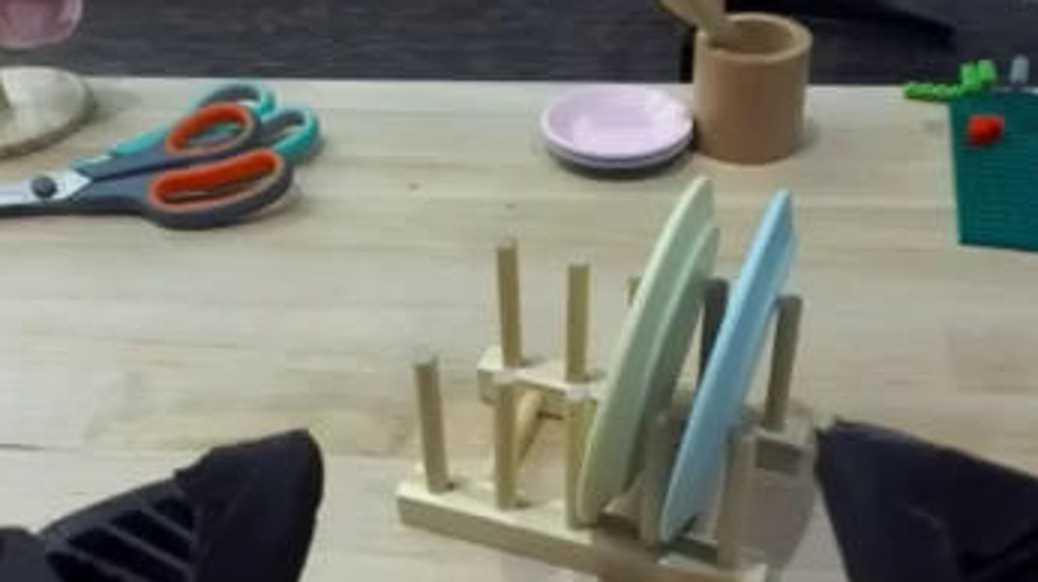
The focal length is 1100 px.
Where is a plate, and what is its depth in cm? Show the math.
Location: (772, 250)
Opposite edges: (674, 535), (789, 197)
Size in pixels = √((789 - 674)² + (535 - 197)²) = 357 px
Actual size ≈ 10.3 cm
Distance from the camera = focal length · actual size / size in pixels = 1100 · 10.3 / 357 = 31.7 cm
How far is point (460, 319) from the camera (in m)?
0.47
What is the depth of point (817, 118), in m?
0.60
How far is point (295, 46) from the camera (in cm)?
278.1
